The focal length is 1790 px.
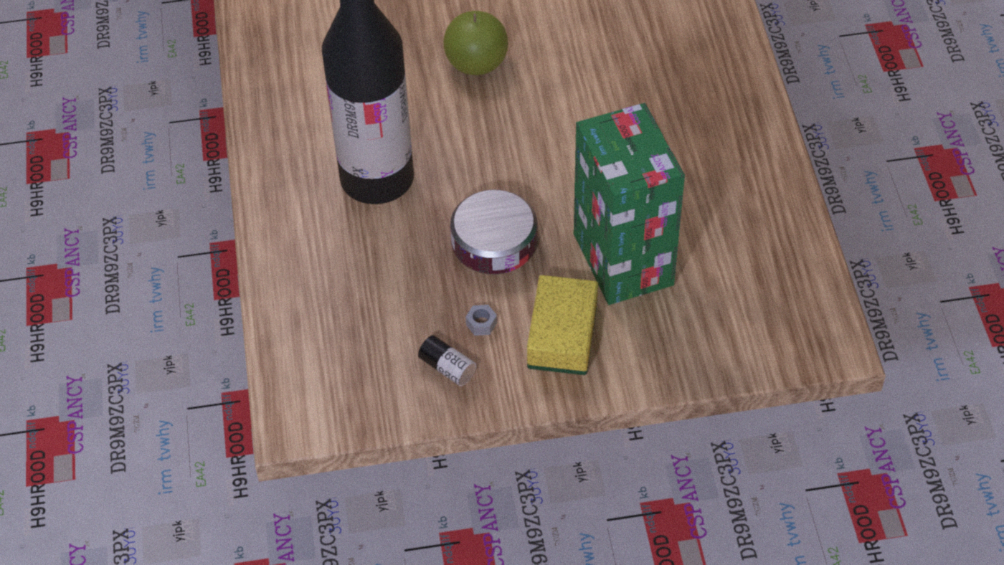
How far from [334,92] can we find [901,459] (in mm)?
1021

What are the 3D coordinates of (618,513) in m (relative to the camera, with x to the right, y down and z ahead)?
(0.149, 0.295, 2.290)

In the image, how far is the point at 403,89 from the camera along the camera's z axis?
5.588 feet

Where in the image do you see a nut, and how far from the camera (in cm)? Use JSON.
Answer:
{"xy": [481, 313], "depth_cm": 170.9}

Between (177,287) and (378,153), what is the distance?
86.0 cm

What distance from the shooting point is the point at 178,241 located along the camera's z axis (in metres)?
2.57

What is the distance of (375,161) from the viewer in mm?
1748

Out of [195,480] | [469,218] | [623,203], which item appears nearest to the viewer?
[623,203]

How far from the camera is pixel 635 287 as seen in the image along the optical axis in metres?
1.71

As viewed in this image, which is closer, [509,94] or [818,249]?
[818,249]

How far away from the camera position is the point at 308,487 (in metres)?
2.32

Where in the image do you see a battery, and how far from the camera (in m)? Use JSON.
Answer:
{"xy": [447, 360], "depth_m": 1.654}

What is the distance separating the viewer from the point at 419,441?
5.354 feet

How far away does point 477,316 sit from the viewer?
1710 mm

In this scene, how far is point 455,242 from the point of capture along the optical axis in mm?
1736

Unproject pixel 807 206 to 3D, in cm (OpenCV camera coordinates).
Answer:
(30.5, -7.6, 178.8)

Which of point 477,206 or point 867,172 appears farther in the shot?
point 867,172

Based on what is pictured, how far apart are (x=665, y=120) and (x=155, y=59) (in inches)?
46.45

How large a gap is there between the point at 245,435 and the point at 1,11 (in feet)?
3.02
